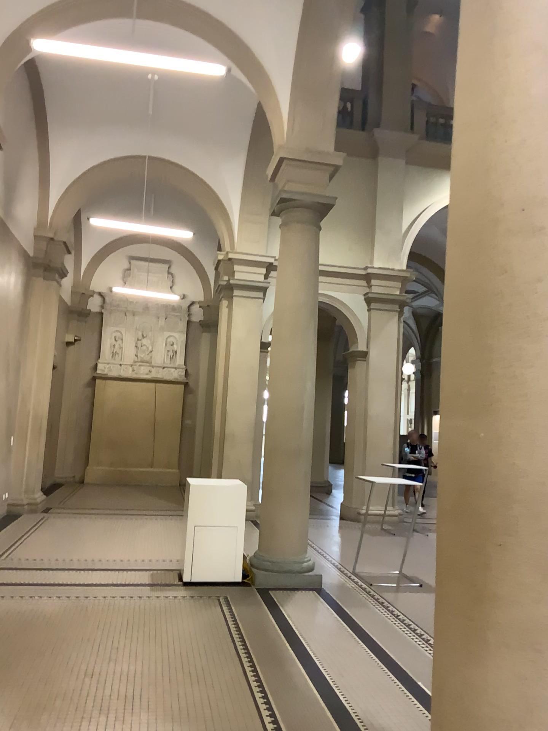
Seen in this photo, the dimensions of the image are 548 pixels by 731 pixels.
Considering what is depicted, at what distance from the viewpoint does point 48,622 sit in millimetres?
4465

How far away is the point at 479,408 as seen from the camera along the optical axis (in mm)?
2467

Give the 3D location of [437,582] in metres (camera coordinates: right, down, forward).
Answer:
(0.67, 0.92, 2.48)

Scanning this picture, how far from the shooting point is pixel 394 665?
163 inches

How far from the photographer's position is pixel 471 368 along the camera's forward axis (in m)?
2.52

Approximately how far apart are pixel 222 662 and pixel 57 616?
1388 millimetres

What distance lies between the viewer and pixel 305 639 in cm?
450

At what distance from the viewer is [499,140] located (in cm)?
256

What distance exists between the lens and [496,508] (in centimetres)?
237

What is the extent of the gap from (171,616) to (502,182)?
398 cm

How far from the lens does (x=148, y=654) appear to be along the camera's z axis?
4.13m

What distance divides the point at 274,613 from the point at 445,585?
2.88 m

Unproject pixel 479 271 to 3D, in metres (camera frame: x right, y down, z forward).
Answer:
(0.86, -0.36, 2.54)

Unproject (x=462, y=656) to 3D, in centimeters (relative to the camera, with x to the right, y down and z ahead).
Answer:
(74, 116, 236)

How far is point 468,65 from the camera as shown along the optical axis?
2.70 metres
